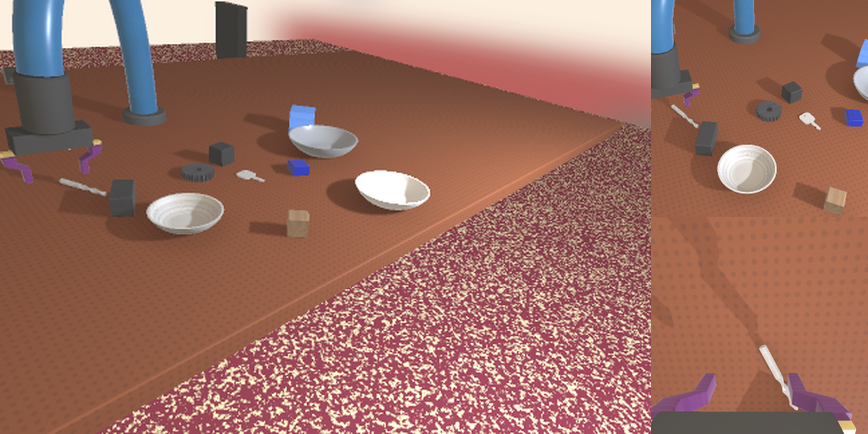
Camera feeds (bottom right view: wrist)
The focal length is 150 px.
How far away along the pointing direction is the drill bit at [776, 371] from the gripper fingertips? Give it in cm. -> Estimated 1.5 cm.
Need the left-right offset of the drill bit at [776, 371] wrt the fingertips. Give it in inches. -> Should be 0.9 in to the right.
